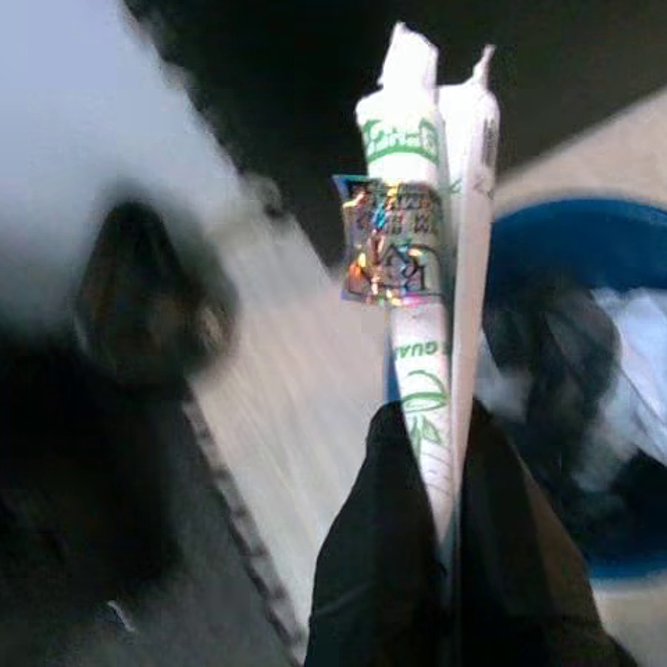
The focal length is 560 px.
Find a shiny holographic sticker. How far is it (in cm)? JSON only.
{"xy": [391, 218], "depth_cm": 8.8}
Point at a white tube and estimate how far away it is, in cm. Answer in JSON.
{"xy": [400, 121], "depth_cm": 8.8}
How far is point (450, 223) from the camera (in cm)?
9.0
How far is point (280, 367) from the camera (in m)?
0.759
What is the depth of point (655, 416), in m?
0.485
